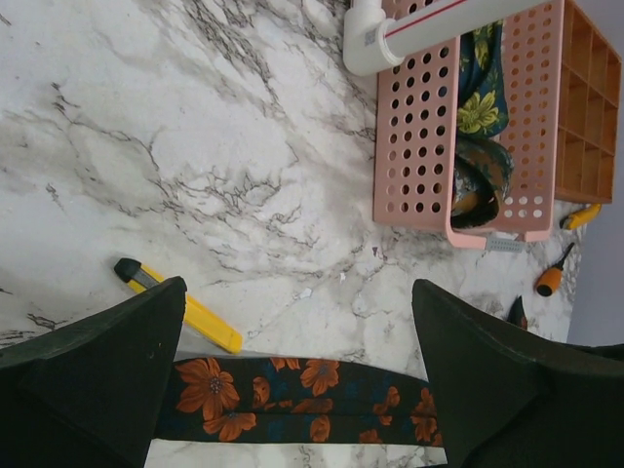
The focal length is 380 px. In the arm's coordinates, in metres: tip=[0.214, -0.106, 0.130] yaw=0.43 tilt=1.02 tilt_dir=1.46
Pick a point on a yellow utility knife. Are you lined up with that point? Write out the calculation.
Yellow utility knife: pixel (139, 277)
Spot straight below the gripper: (182, 261)
Error right in the image ≈ -0.029 m
Error up in the image ≈ -0.006 m
Image right, in the arm's axes = (cos(yaw), sin(yaw)) = (cos(0.43), sin(0.43)) = (0.909, 0.417)
Image up, in the arm's axes = (-sin(yaw), cos(yaw)) = (-0.417, 0.909)
Move = error right × image right + error up × image up = -0.029 × (0.909, 0.417) + (-0.006) × (-0.417, 0.909) = (-0.024, -0.018) m
Goal = tip + move = (0.214, -0.106) + (-0.024, -0.018) = (0.190, -0.124) m
Length of the move = √((-0.024)² + (-0.018)²) = 0.030 m
Lined up (within 0.02 m)? 0.030 ≥ 0.02, so no
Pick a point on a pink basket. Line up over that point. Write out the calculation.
Pink basket: pixel (416, 111)
Spot straight below the gripper: (182, 261)
Error right in the image ≈ 0.176 m
Error up in the image ≈ 0.113 m
Image right, in the arm's axes = (cos(yaw), sin(yaw)) = (cos(0.43), sin(0.43)) = (0.909, 0.417)
Image up, in the arm's axes = (-sin(yaw), cos(yaw)) = (-0.417, 0.909)
Move = error right × image right + error up × image up = 0.176 × (0.909, 0.417) + 0.113 × (-0.417, 0.909) = (0.113, 0.176) m
Goal = tip + move = (0.214, -0.106) + (0.113, 0.176) = (0.327, 0.070) m
Length of the move = √(0.113² + 0.176²) = 0.209 m
Lined up before moving (within 0.02 m)? 0.209 ≥ 0.02, so no
